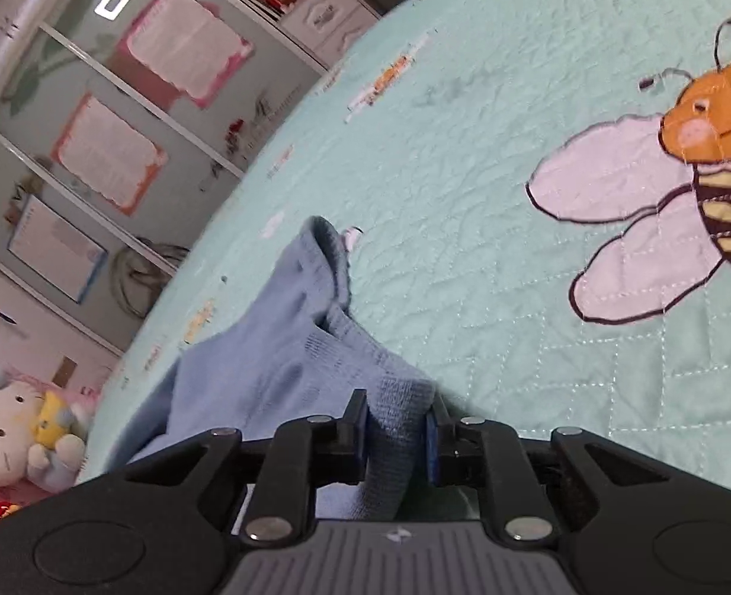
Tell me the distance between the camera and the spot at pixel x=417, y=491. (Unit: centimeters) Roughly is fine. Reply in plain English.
As far as I can tell, the spot at pixel x=417, y=491 is 13 cm from the camera.

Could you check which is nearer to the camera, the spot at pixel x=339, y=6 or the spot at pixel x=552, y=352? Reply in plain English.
In this photo, of the spot at pixel x=339, y=6 and the spot at pixel x=552, y=352, the one closer to the camera is the spot at pixel x=552, y=352.

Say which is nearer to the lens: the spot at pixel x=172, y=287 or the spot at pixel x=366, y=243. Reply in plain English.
Of the spot at pixel x=172, y=287 and the spot at pixel x=366, y=243, the shallower in depth is the spot at pixel x=366, y=243.

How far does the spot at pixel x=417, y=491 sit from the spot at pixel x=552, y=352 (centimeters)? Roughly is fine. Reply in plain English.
Straight-line distance, the spot at pixel x=552, y=352 to the spot at pixel x=417, y=491: 7 cm.

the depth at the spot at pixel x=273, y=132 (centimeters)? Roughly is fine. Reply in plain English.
The spot at pixel x=273, y=132 lies at roughly 217 cm from the camera.

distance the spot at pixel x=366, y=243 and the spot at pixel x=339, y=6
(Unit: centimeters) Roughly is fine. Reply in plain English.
Straight-line distance, the spot at pixel x=366, y=243 to the spot at pixel x=339, y=6: 216 cm.

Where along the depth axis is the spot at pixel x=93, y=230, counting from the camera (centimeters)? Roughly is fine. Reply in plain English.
In this image, the depth of the spot at pixel x=93, y=230 is roughly 217 cm.

